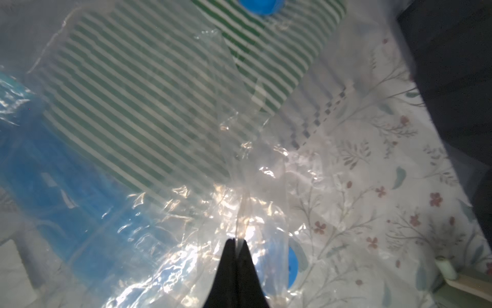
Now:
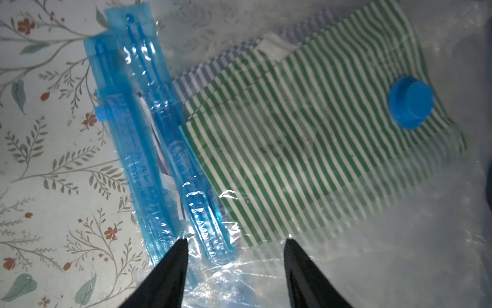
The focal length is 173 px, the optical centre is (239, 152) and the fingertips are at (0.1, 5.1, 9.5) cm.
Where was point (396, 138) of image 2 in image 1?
[260, 28]
